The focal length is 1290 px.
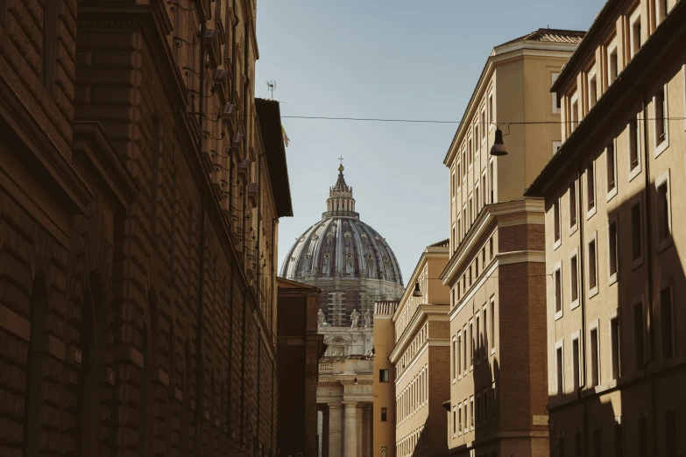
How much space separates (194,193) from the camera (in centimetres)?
2780

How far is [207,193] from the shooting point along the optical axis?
2989 cm

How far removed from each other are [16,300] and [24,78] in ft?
7.19

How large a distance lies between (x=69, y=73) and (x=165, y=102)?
301 inches

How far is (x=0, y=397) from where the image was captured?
39.6ft

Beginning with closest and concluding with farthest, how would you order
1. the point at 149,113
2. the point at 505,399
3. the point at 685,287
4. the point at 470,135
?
the point at 149,113
the point at 685,287
the point at 505,399
the point at 470,135

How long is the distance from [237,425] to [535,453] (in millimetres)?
14054

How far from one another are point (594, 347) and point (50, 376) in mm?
26567

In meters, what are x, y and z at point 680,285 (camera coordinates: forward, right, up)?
(29.48, 7.74, -1.32)

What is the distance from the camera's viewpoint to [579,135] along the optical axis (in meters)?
38.7

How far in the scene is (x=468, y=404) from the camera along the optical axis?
63531 mm

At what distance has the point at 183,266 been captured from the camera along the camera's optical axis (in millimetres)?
26062

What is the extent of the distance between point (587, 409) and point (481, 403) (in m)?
20.7

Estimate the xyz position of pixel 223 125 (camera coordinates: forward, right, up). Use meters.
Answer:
(35.47, -3.29, 2.84)

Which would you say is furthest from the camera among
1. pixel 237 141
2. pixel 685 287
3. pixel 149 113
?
pixel 237 141

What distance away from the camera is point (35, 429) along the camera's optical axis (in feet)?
44.1

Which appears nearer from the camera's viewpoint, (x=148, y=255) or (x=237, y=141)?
(x=148, y=255)

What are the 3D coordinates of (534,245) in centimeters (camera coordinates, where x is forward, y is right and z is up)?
(5338, 797, -71)

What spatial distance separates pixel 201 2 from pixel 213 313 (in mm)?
8656

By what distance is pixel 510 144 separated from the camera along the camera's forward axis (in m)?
53.6

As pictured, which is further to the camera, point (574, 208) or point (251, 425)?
point (251, 425)

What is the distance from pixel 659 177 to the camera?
31.3 m

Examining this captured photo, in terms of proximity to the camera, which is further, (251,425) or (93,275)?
(251,425)
